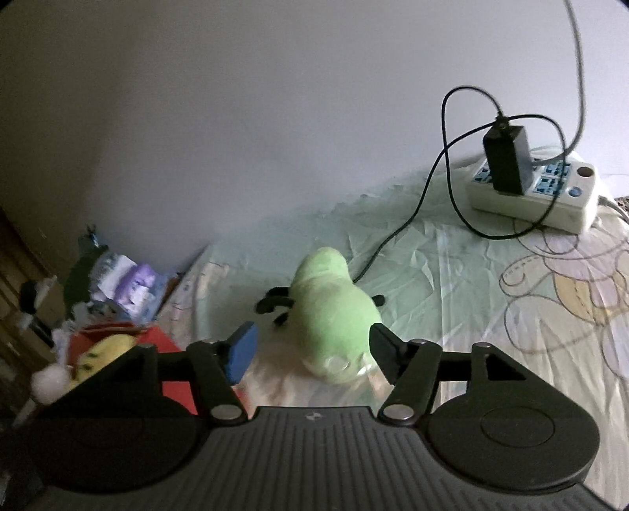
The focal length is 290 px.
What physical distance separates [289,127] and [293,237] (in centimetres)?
18.8

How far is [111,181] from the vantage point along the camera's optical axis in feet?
2.25

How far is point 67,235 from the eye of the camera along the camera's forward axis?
41.87 inches

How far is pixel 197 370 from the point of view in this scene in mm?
72

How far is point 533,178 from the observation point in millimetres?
242

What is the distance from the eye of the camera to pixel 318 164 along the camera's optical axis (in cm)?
49.1

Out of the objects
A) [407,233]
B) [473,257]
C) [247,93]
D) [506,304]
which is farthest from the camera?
[247,93]

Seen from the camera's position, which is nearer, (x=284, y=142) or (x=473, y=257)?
(x=473, y=257)

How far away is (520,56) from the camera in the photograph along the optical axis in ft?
0.84

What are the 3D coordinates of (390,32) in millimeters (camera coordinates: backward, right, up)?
(-306, 104, 302)

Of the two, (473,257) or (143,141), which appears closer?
(473,257)

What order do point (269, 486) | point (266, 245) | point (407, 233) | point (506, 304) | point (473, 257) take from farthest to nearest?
point (266, 245), point (407, 233), point (473, 257), point (506, 304), point (269, 486)

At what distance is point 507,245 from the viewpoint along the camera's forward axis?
10.04 inches

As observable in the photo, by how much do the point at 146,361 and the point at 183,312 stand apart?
0.47 metres

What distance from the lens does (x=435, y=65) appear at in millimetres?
318

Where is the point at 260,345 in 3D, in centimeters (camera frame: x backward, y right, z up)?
(-33.3, -6.4, -10.7)

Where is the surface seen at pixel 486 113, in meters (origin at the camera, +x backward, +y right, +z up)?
(-0.336, 0.249, 0.205)

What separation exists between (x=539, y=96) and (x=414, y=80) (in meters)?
0.20

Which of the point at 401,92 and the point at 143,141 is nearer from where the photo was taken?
the point at 401,92

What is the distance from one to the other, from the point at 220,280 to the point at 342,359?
1.214 ft

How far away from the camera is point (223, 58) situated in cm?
39.2

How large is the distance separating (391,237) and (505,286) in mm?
166

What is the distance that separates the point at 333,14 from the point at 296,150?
242 mm
